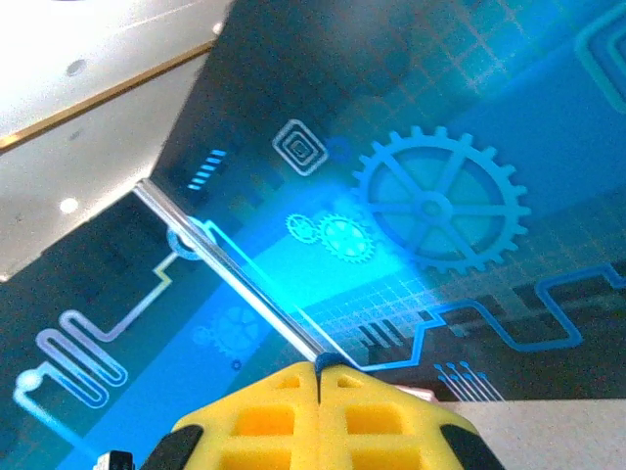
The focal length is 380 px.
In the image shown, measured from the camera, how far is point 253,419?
2.84 inches

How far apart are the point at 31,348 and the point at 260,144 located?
0.623 meters

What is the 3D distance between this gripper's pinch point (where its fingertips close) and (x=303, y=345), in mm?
1042

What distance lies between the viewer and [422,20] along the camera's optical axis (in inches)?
18.13

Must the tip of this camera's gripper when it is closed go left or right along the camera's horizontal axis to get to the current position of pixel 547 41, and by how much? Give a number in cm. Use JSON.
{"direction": "right", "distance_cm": 25.2}

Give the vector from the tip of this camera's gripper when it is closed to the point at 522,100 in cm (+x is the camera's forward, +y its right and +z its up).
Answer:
(36.8, 25.2, 20.3)

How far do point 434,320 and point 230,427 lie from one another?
2.612ft

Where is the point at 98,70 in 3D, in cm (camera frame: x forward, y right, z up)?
(248.6, -141.9, 110.8)

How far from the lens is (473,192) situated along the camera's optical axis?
0.573 meters

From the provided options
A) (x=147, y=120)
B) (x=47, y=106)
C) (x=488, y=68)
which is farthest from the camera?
(x=147, y=120)

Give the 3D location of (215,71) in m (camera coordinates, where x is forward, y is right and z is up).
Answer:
(0.668, -0.173, 0.293)

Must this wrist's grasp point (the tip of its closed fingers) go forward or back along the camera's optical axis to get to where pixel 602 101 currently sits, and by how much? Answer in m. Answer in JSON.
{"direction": "forward", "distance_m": 0.330}

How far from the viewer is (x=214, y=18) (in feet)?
10.365

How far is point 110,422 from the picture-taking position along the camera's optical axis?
0.805 metres

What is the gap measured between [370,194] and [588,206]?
31.8cm

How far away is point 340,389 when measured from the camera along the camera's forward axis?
0.252 ft

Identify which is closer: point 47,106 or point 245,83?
point 245,83

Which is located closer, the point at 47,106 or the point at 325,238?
the point at 325,238

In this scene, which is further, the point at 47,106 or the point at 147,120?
the point at 147,120

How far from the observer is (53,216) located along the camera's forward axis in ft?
11.455

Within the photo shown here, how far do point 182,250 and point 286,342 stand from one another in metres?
0.389

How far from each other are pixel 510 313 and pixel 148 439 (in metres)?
0.794

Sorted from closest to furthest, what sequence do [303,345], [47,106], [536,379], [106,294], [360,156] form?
[360,156] → [536,379] → [106,294] → [303,345] → [47,106]

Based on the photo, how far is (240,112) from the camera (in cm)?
69.9

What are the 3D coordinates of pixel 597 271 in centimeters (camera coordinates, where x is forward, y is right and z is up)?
(55.3, 41.2, -4.8)

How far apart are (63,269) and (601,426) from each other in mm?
1111

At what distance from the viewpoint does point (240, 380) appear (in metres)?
0.995
